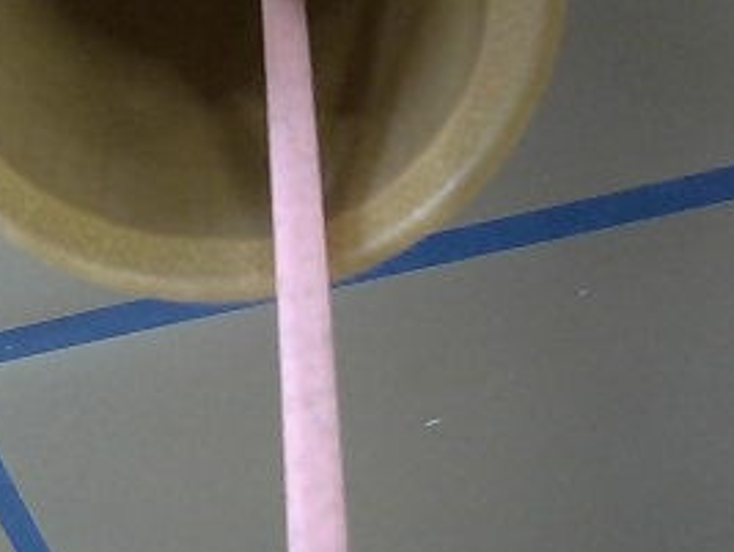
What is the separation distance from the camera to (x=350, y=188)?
0.174 meters

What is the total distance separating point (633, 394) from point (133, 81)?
206mm

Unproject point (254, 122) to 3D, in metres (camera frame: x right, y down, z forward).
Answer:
(-0.017, -0.024, 0.198)

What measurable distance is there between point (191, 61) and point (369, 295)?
132mm

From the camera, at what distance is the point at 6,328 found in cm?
32.9

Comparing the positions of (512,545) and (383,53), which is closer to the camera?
(383,53)

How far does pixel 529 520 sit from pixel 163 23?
0.222m

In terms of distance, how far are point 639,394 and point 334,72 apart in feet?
0.620

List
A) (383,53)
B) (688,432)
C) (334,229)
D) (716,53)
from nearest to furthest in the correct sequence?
1. (334,229)
2. (383,53)
3. (716,53)
4. (688,432)

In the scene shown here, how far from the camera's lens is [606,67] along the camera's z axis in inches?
11.78

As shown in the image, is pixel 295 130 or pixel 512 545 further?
pixel 512 545

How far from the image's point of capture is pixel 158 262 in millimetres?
167

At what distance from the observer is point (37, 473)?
14.23 inches

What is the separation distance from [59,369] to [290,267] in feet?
0.628

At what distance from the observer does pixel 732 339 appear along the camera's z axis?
352 mm

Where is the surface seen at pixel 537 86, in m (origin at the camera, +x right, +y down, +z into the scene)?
(0.020, -0.023, 0.156)

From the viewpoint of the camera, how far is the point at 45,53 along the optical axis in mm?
186

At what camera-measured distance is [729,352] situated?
14.00 inches

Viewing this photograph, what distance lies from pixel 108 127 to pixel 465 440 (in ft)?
0.673

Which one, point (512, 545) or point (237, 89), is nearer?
point (237, 89)

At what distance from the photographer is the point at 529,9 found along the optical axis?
0.151m

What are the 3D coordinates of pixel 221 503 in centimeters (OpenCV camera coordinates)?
(-4.3, 6.7, 37.4)

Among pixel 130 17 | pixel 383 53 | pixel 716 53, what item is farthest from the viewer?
pixel 716 53
